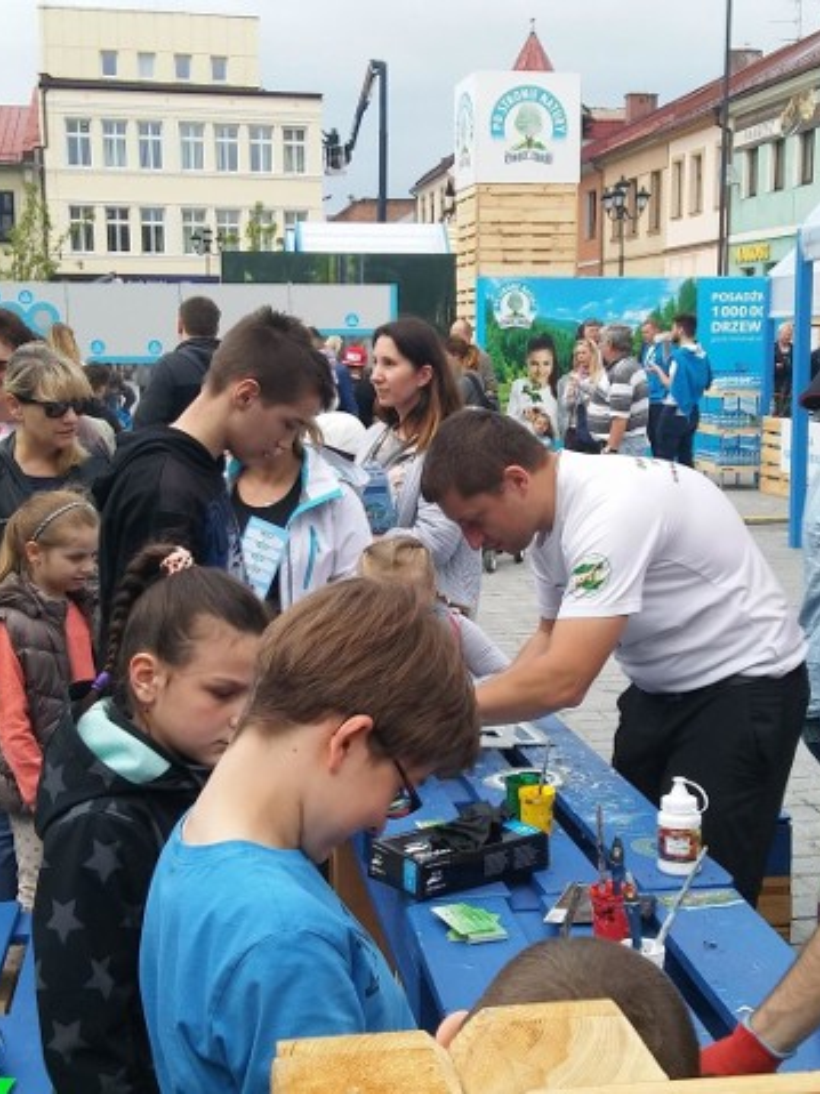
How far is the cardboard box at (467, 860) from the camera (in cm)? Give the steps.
Opposite edges: (370, 876), (549, 838)
Physical size ≈ 40.4 cm
Apparent size = √((549 - 370)² + (876 - 838)²) = 183 px
Focal length ≈ 1430 px
Depth = focal length · physical size / apparent size = 1430 · 40.4 / 183 = 315.7 cm
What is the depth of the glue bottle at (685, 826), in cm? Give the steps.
Opposite edges: (684, 777), (679, 876)
Physical size ≈ 21.6 cm
Apparent size = √((684 - 679)² + (876 - 777)²) = 99 px
Depth = focal length · physical size / apparent size = 1430 · 21.6 / 99 = 312.0 cm
